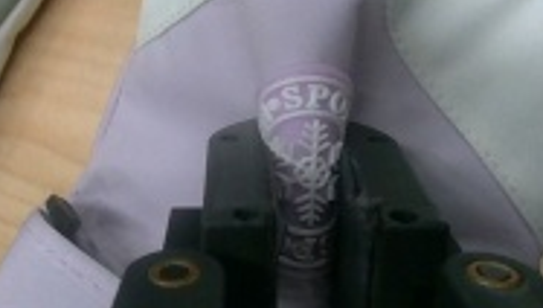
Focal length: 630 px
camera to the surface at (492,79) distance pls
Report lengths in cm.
The photo places the surface at (492,79) at a depth of 11.5cm.
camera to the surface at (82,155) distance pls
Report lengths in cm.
The photo places the surface at (82,155) at a depth of 21.4cm.
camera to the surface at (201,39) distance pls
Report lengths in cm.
The photo places the surface at (201,39) at a depth of 11.6cm.
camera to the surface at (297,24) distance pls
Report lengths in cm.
The photo places the surface at (297,24) at a depth of 9.6cm.
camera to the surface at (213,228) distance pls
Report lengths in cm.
The photo places the surface at (213,228) at a depth of 7.5cm.
